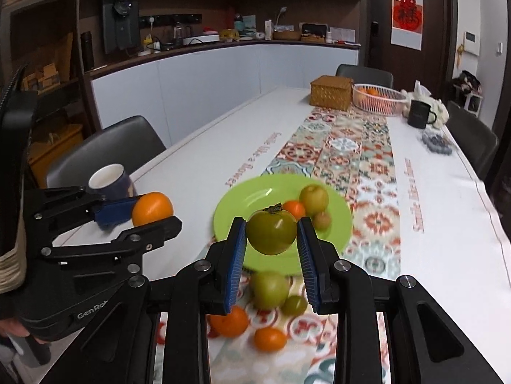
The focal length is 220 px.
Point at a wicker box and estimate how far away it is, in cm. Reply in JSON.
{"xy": [329, 91], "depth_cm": 82.5}
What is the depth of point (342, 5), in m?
1.62
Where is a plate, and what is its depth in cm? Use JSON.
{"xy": [255, 194], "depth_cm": 40.1}
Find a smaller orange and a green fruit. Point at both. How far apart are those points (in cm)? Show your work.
Smaller orange: pixel (231, 325), depth ≈ 18.5 cm
Green fruit: pixel (271, 228), depth ≈ 10.8 cm
Difference in the image plane ≈ 14.2 cm
Depth difference = 18.5 − 10.8 = 7.7 cm
Distance = √(difference in the image plane² + depth difference²) = √(14.2² + 7.7²) = 16.2 cm
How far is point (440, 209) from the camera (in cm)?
35.7
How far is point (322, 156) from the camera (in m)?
0.54
